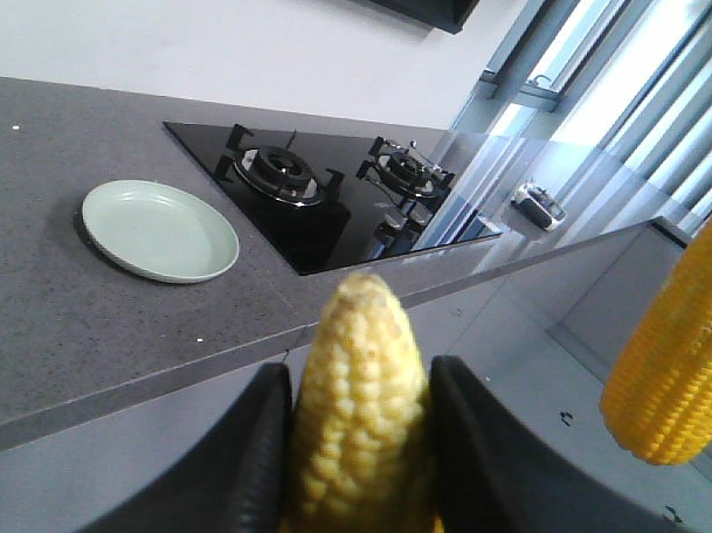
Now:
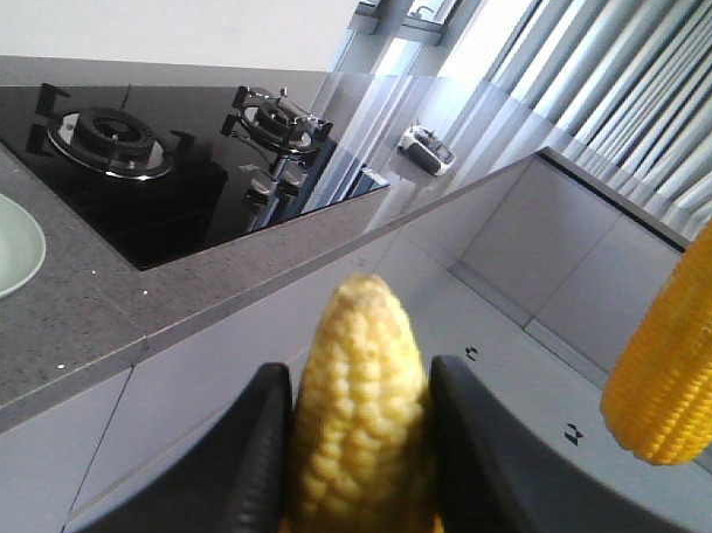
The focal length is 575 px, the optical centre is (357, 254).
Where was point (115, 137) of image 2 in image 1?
[283, 170]
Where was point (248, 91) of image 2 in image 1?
[384, 141]
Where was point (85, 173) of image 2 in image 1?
[260, 196]
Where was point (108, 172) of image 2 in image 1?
[276, 197]
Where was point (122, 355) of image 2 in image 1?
[287, 337]
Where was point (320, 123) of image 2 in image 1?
[444, 173]
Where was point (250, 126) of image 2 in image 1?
[383, 171]
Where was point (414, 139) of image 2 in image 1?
[527, 195]
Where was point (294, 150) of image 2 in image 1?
[417, 194]
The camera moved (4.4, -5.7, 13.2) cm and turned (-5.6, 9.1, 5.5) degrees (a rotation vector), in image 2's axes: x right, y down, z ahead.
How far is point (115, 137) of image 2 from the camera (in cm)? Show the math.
In image 1: (283, 170)
Lens distortion: small
Corrected for the turn = (283, 170) rotated by (5.6, -9.1, -5.5) degrees = (174, 120)
Disparity in x = 174 − 115 = 59 px
Pixels from centre = 174 − 357 = -183 px
Depth = (focal length × move right − pixels from centre × move ahead) / disparity = (575 × 4.4 − (-183) × 13.2) / 59 = (2530 − (-2415.6)) / 59 = 4945.6 / 59 = 83.8 cm
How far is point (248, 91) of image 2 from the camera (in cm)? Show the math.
In image 1: (384, 141)
Lens distortion: small
Corrected for the turn = (384, 141) rotated by (5.6, -9.1, -5.5) degrees = (278, 83)
Disparity in x = 278 − 248 = 30 px
Pixels from centre = 278 − 357 = -79 px
Depth = (focal length × move right − pixels from centre × move ahead) / disparity = (575 × 4.4 − (-79) × 13.2) / 30 = (2530 − (-1042.8)) / 30 = 3572.8 / 30 = 119.1 cm
